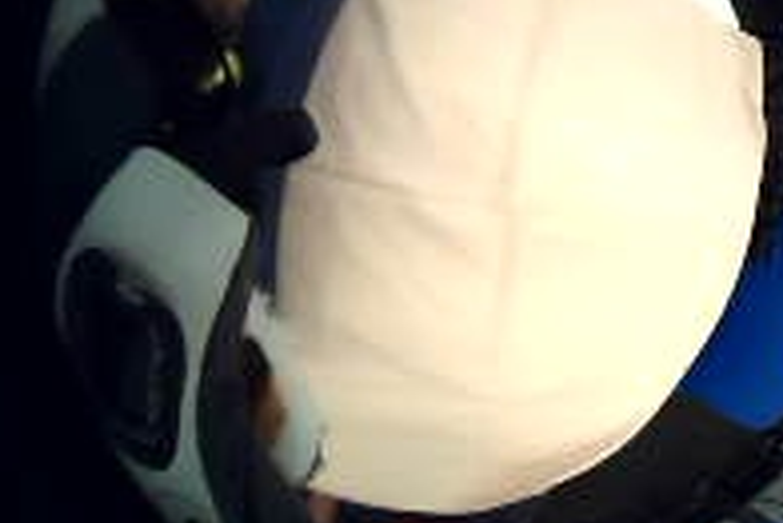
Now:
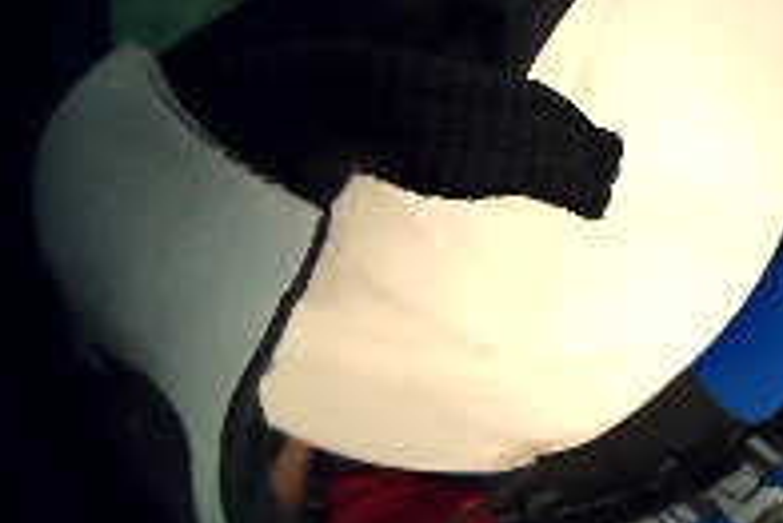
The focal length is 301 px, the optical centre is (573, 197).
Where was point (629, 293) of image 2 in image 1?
[595, 323]
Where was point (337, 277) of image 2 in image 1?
[330, 336]
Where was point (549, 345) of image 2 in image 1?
[527, 380]
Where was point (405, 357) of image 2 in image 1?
[397, 402]
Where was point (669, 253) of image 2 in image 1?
[628, 280]
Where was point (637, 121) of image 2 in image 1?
[573, 168]
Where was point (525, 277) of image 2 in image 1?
[491, 320]
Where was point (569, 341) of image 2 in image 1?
[545, 374]
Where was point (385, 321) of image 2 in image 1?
[375, 371]
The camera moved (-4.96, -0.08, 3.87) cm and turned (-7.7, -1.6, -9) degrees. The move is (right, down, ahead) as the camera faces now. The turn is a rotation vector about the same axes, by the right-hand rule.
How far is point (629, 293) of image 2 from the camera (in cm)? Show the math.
Match in image 1: (595, 323)
Lens distortion: small
Corrected for the turn = (595, 323) rotated by (7.7, 1.6, 9) degrees = (586, 280)
Parallax in x = 586 - 629 = -43 px
Pixels from centre = 586 - 573 = 13 px
Depth = (focal length * move right - pixels from centre * move ahead) / parallax = (301 * (-4.96) - 13 * 3.87) / (-43) = (-1492.96 - 50.31) / (-43) = -1543.27 / (-43) = 35.9 cm
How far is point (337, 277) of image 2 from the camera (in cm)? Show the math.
Match in image 1: (330, 336)
Lens distortion: too large to triangulate
Estimated depth: about 20.3 cm
